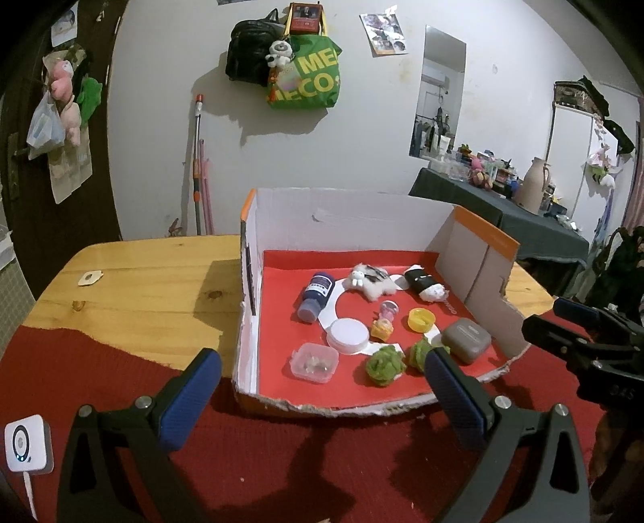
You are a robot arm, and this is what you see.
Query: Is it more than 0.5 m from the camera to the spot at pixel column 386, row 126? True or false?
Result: true
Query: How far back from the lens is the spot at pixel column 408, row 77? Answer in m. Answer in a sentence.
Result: The camera depth at the spot at pixel column 408, row 77 is 1.032 m.
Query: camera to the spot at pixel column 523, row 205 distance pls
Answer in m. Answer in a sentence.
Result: The picture puts the spot at pixel column 523, row 205 at a depth of 1.012 m.
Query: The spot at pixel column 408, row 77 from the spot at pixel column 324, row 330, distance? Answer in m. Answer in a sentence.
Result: The distance from the spot at pixel column 408, row 77 to the spot at pixel column 324, row 330 is 1.554 m.
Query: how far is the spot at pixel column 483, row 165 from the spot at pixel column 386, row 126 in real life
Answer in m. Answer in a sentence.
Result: The direct distance between the spot at pixel column 386, row 126 and the spot at pixel column 483, row 165 works out to 0.653 m.
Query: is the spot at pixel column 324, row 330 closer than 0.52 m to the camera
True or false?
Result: true
